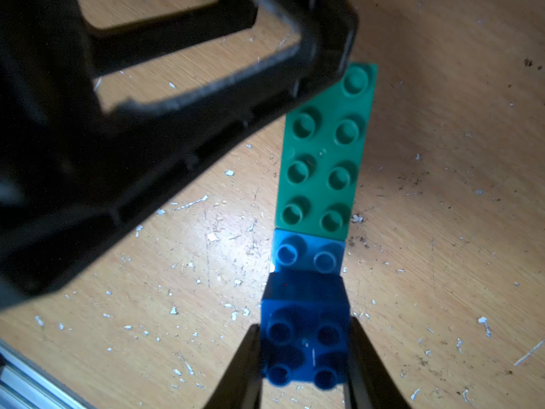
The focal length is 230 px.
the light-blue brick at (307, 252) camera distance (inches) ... 3.6
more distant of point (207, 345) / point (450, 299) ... point (207, 345)
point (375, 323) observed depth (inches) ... 6.9
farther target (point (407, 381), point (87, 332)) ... point (87, 332)
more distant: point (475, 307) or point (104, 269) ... point (104, 269)
